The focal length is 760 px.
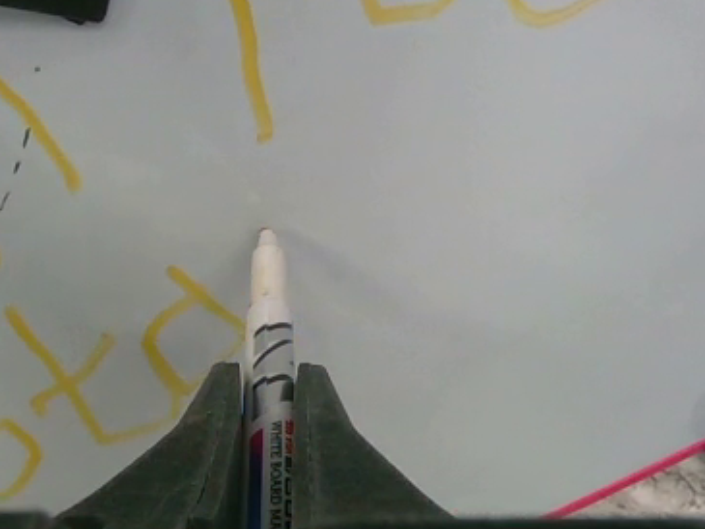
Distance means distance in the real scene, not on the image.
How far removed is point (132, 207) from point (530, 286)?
119 mm

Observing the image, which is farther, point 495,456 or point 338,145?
point 495,456

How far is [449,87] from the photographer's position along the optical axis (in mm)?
184

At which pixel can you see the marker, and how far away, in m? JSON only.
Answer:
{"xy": [265, 290], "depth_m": 0.165}

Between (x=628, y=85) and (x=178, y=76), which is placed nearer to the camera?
(x=178, y=76)

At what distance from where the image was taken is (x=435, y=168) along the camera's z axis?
196mm

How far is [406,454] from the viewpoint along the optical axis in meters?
0.26

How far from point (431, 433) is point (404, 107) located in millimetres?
119

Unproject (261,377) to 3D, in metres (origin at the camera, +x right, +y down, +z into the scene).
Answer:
(-0.016, 0.020, 0.134)

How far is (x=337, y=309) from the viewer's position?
21.2 centimetres

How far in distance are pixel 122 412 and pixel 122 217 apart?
0.06 m

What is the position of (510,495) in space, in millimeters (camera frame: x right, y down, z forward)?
(60, 88, 289)

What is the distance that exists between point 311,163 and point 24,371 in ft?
0.30

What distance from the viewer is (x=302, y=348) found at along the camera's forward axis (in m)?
0.22

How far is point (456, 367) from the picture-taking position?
0.24m

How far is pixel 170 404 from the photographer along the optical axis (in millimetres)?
213

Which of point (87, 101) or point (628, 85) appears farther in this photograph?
point (628, 85)

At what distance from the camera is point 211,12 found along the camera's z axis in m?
0.16
